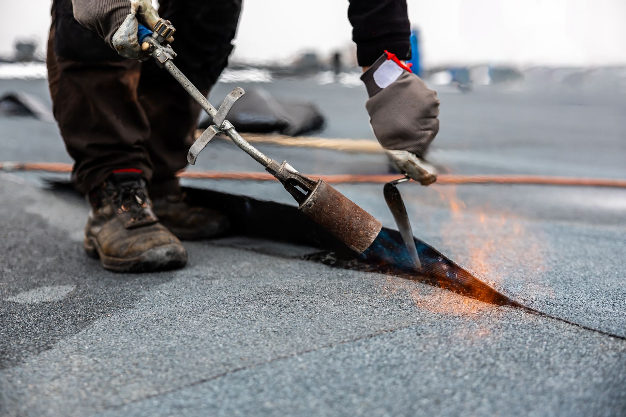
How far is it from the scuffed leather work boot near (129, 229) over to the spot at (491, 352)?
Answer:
0.622 m
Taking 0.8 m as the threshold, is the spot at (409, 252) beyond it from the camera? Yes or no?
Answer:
Yes
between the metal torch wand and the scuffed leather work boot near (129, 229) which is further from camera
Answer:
The scuffed leather work boot
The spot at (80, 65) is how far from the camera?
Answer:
1.248 m
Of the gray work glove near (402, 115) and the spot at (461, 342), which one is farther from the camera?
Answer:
The gray work glove near (402, 115)
